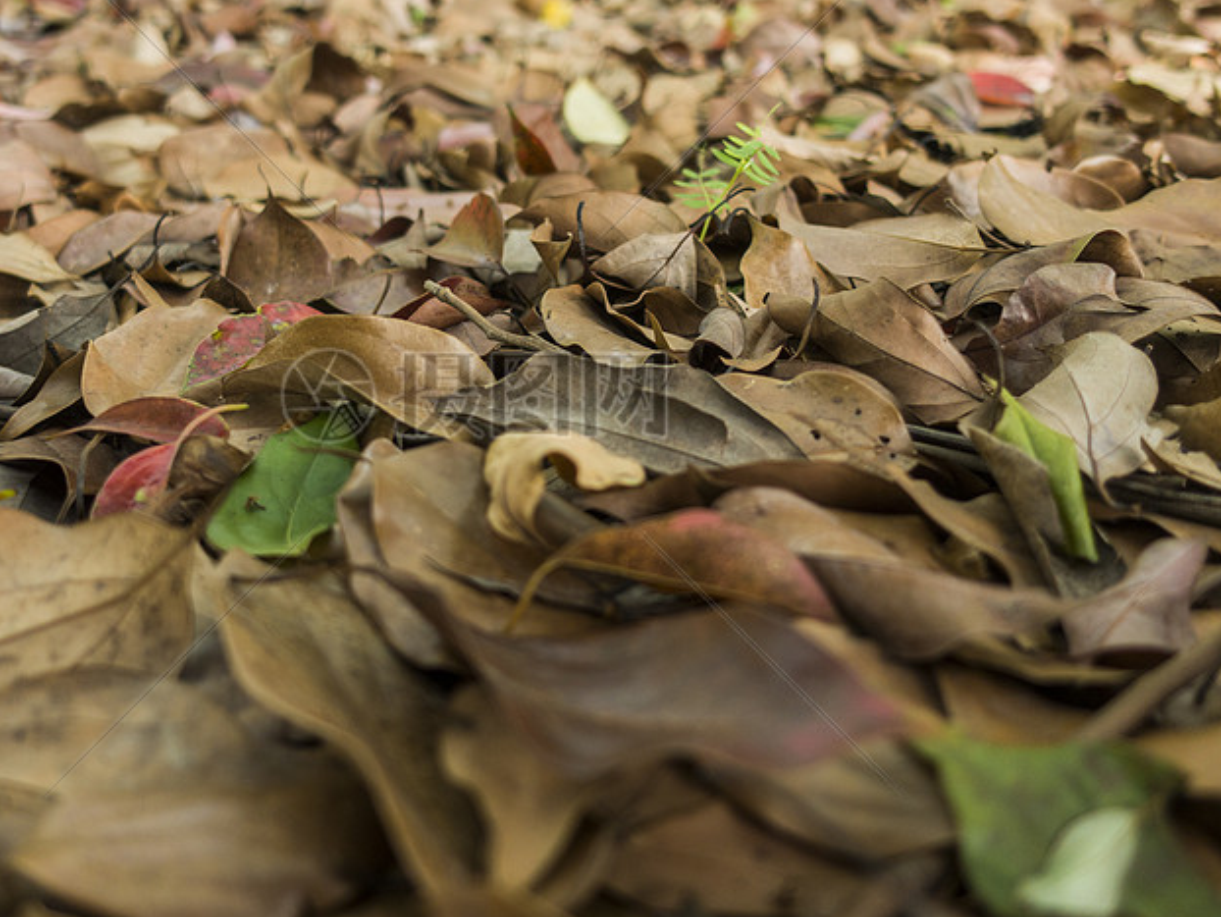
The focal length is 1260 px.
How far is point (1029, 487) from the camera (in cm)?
24.1
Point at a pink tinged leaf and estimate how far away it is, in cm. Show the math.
Position in the image: (680, 694)
Edges: (479, 678), (896, 709)
Size in the image = √((896 − 479)² + (709 − 678)²) = 418 px
Real size ≈ 6.2 cm
Depth = focal length × real size / size in the image = 1260 × 6.2 / 418 = 18.7 cm
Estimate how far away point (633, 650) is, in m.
0.20
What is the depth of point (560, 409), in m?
0.27
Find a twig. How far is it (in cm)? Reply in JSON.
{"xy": [1178, 672], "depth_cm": 19.9}
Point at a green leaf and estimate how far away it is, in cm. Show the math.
Position in the image: (1057, 470)
Edges: (1006, 389), (1096, 560)
Size in the image = √((1096 − 1006)² + (560 − 389)²) = 193 px
Real size ≈ 3.7 cm
Depth = focal length × real size / size in the image = 1260 × 3.7 / 193 = 24.2 cm
